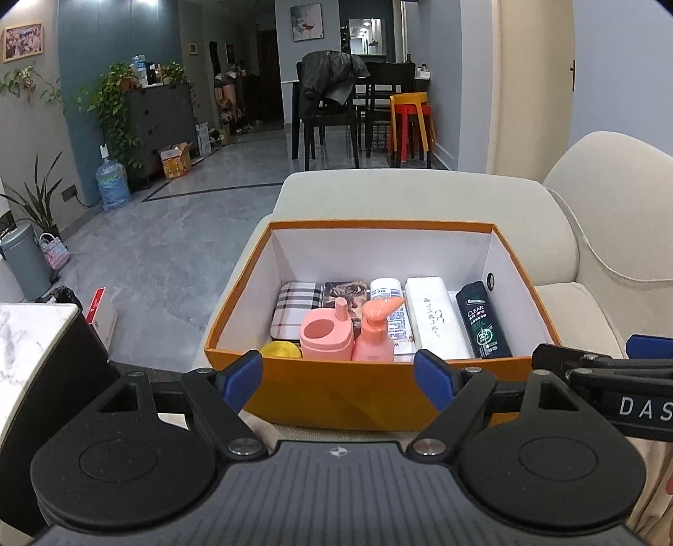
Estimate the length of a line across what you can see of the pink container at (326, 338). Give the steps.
True size ≈ 5.1 cm
Edge pixels: (299, 332), (353, 329)
Apparent size = √((353 − 299)² + (332 − 329)²) = 54 px
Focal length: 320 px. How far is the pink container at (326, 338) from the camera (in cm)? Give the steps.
Distance = focal length × true size ÷ apparent size = 320 × 5.1 ÷ 54 = 30.2 cm
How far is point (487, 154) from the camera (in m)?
1.735
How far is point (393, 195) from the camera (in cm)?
56.8
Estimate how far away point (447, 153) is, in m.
1.967
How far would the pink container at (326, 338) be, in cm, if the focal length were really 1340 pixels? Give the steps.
Distance = focal length × true size ÷ apparent size = 1340 × 5.1 ÷ 54 = 126.6 cm
